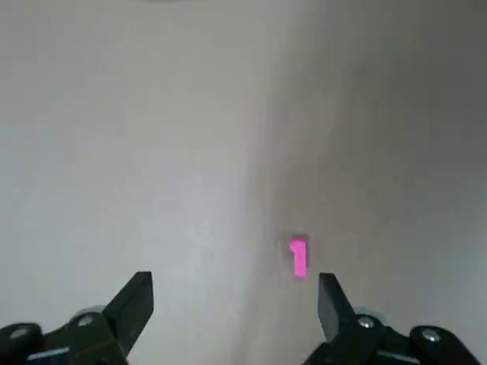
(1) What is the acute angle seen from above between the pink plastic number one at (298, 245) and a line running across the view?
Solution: 89°.
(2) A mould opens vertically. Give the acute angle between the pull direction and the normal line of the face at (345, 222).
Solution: 0°.
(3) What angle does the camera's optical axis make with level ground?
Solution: 80°.
